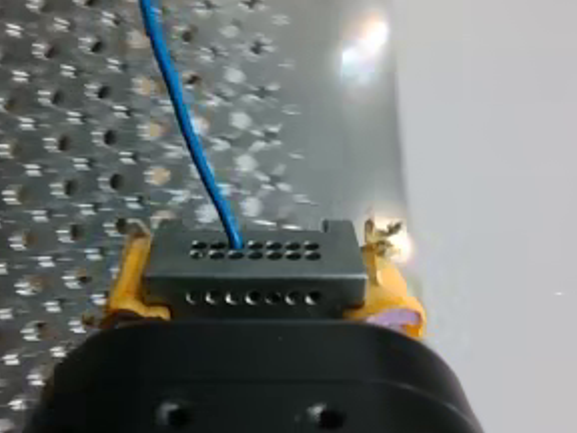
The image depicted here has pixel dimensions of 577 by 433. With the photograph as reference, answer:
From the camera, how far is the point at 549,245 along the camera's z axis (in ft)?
0.988

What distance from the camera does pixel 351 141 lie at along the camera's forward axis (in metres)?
0.278

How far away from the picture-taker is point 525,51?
29.6 centimetres

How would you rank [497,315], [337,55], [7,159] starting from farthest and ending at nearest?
[497,315], [337,55], [7,159]

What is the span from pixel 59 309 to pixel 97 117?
0.086 metres

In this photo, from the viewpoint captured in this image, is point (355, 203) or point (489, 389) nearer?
point (355, 203)

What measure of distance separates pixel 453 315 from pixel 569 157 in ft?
0.313

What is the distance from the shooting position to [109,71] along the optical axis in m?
0.261

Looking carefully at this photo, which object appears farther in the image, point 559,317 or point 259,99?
point 559,317

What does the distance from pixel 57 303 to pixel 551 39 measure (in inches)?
10.34

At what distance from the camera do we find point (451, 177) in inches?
11.51

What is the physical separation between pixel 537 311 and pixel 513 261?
28mm

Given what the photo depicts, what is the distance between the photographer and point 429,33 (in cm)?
28.8

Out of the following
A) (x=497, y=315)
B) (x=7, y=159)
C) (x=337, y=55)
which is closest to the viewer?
(x=7, y=159)

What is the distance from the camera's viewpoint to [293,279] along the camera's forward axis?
0.112 m

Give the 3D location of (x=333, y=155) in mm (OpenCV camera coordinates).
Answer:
(21, -28, 276)

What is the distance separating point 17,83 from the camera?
0.837 feet

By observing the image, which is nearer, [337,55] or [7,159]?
[7,159]

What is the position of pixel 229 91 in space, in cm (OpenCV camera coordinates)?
(-2.7, -5.6, 26.9)

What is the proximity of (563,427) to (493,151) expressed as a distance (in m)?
0.142

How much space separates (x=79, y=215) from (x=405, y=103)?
159 millimetres

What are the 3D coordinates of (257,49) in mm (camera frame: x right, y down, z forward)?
(-14, -75, 271)

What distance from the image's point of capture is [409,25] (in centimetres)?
28.7
